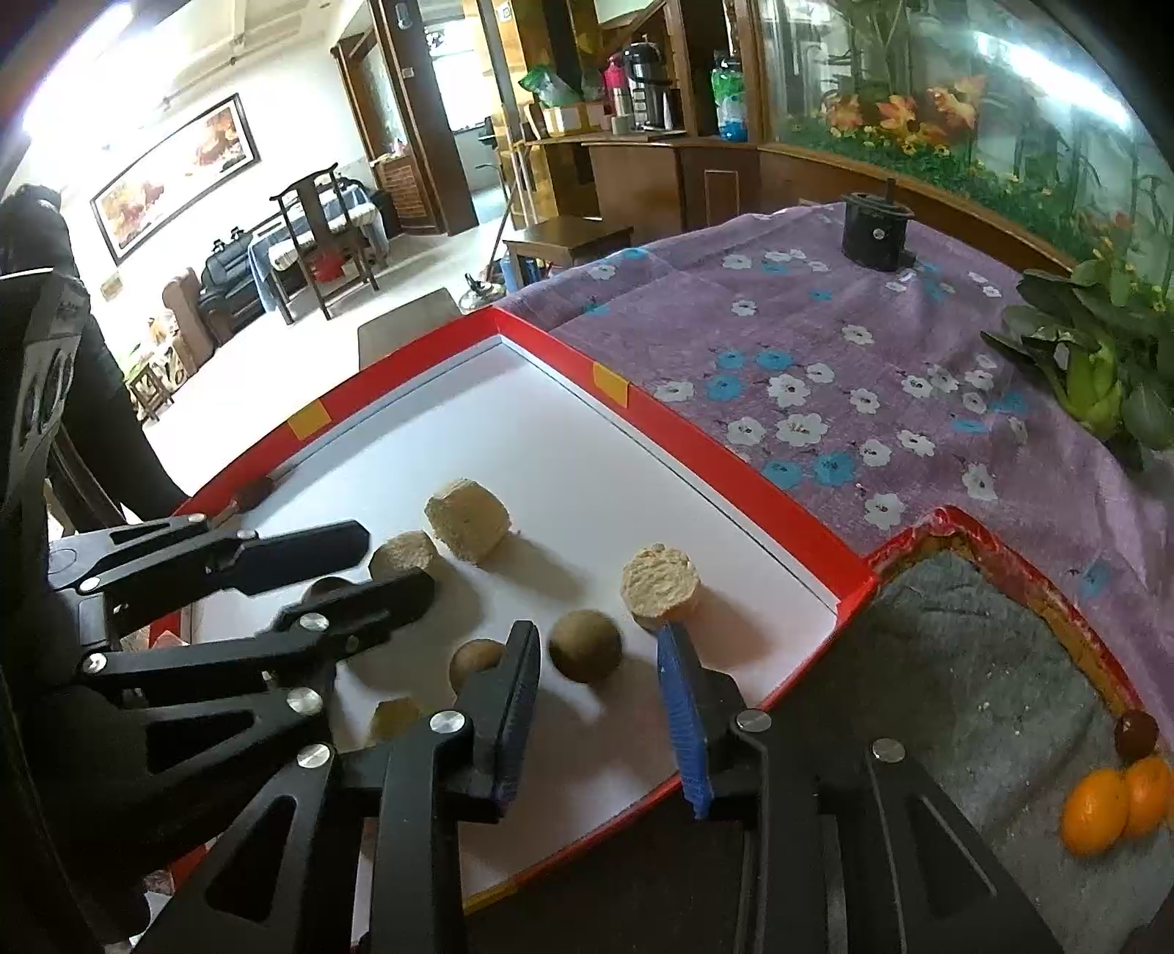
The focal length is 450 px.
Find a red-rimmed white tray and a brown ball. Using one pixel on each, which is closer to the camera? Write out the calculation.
Red-rimmed white tray: pixel (596, 472), depth ≈ 18.5 cm
Brown ball: pixel (585, 647), depth ≈ 12.2 cm
Comparison: 12.2 < 18.5
Closer to the camera: brown ball
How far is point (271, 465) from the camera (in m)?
0.23
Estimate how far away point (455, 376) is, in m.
0.25
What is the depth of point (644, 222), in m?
1.27
